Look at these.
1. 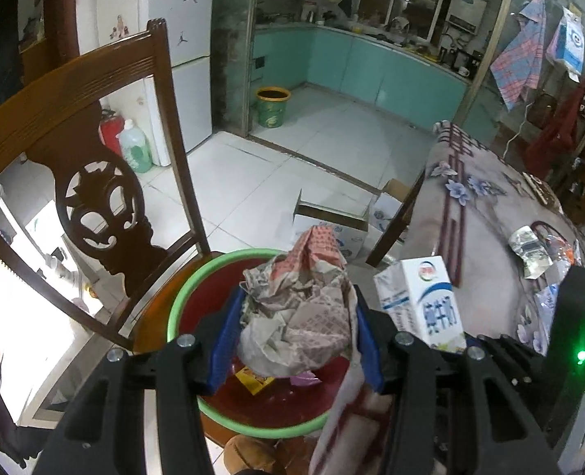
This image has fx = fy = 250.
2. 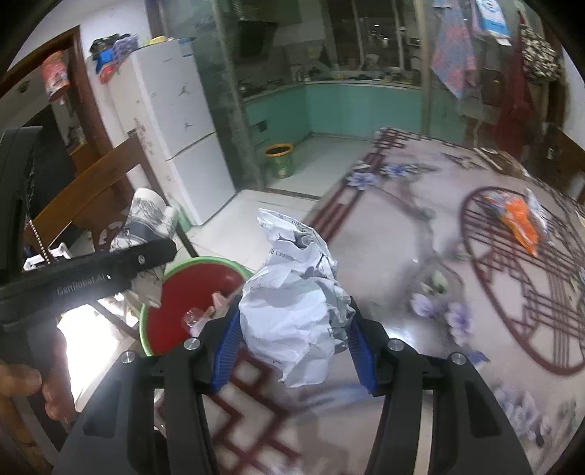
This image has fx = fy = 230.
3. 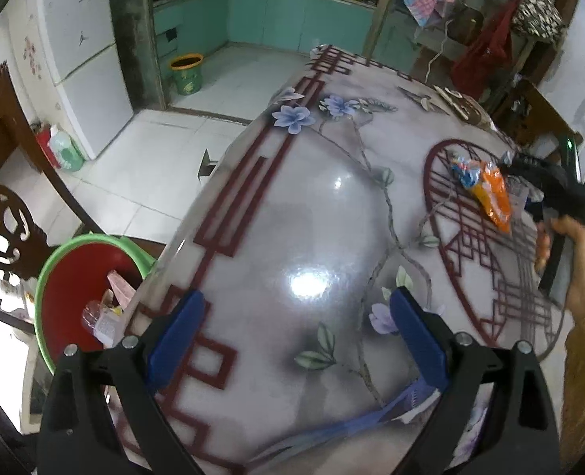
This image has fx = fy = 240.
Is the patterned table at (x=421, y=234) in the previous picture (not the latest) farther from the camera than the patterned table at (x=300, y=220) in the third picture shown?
Yes.
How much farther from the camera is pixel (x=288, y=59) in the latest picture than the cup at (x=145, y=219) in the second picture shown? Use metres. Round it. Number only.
1.8
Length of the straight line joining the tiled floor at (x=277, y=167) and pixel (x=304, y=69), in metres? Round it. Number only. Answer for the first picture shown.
1.6
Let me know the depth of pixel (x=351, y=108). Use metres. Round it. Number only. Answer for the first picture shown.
2.2
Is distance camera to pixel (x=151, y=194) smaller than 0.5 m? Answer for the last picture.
No.
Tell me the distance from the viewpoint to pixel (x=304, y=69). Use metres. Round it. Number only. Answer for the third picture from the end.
2.3
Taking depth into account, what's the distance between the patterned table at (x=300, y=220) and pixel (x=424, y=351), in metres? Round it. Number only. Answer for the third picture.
0.2
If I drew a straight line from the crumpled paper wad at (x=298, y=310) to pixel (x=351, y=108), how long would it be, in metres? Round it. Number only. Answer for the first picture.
2.6
